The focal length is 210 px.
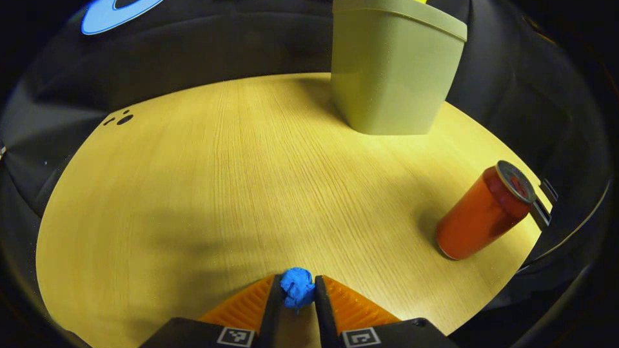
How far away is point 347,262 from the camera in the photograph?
167 mm

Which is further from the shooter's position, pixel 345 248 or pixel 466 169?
pixel 466 169

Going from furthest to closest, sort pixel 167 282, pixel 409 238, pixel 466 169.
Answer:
1. pixel 466 169
2. pixel 409 238
3. pixel 167 282

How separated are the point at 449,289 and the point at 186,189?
323mm

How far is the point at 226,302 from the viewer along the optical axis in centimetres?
8.8

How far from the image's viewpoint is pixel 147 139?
0.30 meters

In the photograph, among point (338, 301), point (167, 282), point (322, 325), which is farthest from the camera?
point (167, 282)

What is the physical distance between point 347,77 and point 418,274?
32.8 cm

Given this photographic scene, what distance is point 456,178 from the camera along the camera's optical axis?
262mm

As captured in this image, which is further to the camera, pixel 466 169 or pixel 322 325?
pixel 466 169

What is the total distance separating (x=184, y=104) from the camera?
0.41 meters

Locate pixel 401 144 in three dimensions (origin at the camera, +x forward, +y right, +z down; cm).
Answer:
(31.4, 15.1, -5.8)

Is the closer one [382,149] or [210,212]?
[210,212]

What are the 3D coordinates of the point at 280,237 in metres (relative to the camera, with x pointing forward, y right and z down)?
(0.183, -0.027, 0.067)

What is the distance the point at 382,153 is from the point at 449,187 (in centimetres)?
11.7

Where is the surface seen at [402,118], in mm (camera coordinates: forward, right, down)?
(306, 153, -105)

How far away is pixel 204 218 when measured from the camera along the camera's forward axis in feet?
0.63

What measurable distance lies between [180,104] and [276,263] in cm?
47.3

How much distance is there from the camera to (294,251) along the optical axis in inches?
6.80

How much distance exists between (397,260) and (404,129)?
0.25 metres

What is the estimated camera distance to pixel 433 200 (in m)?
0.23

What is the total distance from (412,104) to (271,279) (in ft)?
1.07

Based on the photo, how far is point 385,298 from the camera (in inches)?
5.51
